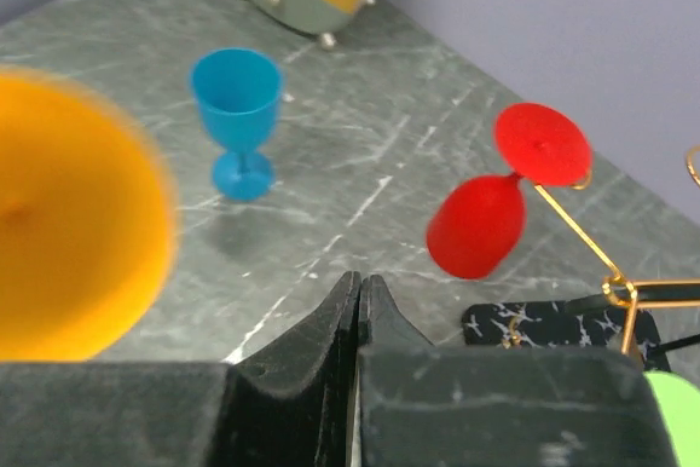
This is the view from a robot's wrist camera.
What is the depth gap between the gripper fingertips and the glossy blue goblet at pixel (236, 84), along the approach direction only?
Looks like 34 cm.
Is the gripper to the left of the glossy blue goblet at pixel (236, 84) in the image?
No.
